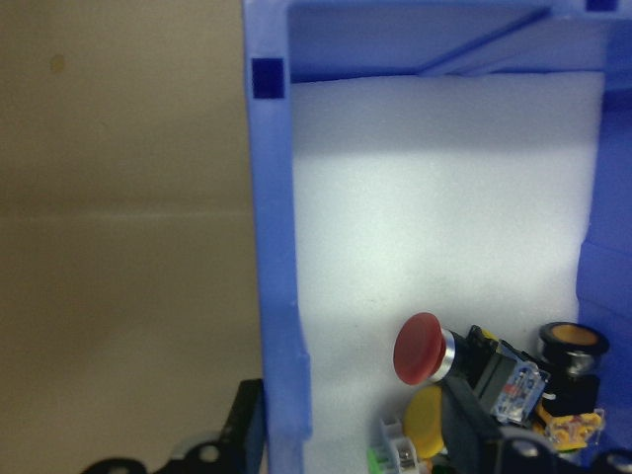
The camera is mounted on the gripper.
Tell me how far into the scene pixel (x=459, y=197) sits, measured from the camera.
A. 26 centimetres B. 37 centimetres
A
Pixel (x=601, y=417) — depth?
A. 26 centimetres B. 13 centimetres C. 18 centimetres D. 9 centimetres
A
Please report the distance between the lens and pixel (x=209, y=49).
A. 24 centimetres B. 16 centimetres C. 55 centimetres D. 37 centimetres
A
